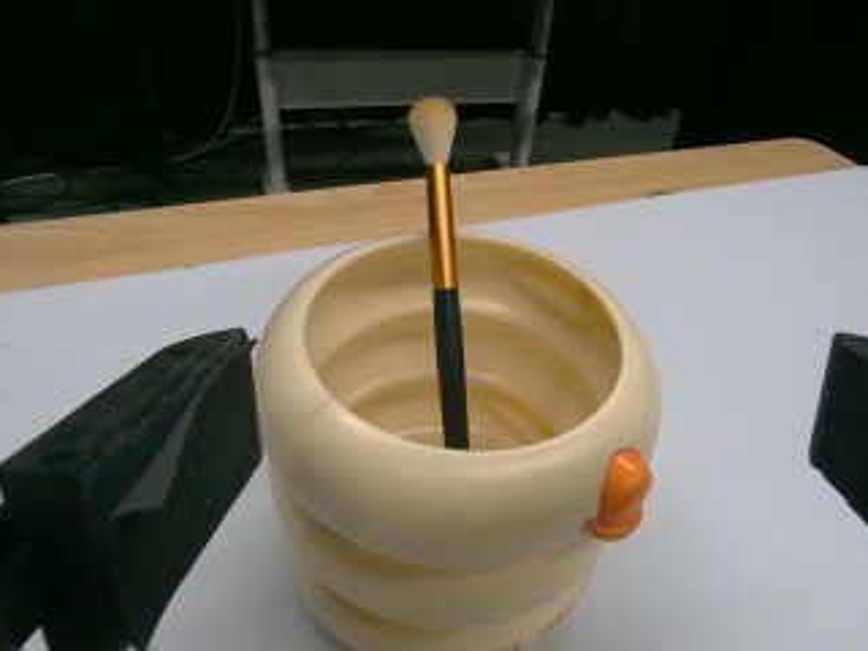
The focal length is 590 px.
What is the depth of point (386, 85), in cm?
156.7
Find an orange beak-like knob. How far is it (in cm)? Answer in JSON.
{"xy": [627, 484], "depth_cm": 12.5}
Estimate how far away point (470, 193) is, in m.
0.433
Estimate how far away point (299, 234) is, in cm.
37.1
